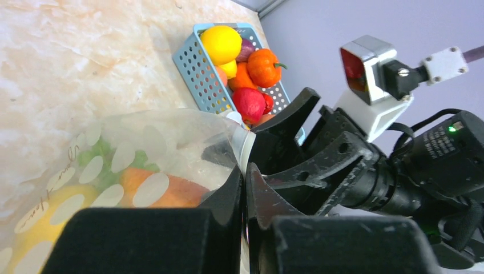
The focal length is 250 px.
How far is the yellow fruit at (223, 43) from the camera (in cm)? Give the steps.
Physical span ≈ 6.4 cm
Edge pixels: (214, 26), (232, 60)
Apparent span = sqrt((232 - 214)^2 + (60 - 26)^2) = 38 px
Depth = focal length * physical span / apparent span = 250 * 6.4 / 38 = 42.1 cm
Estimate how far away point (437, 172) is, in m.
0.19
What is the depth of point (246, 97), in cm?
49.7
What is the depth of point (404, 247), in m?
0.03
